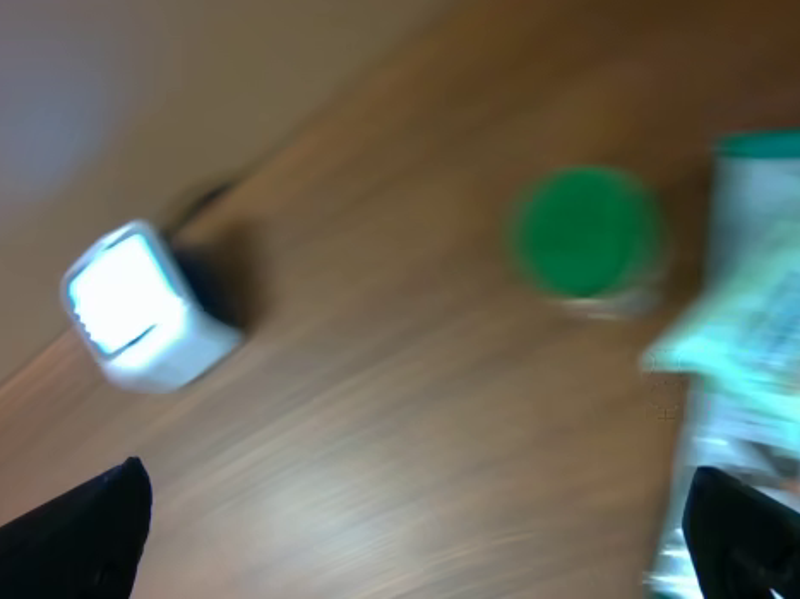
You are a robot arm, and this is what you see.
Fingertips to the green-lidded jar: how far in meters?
about 0.207 m
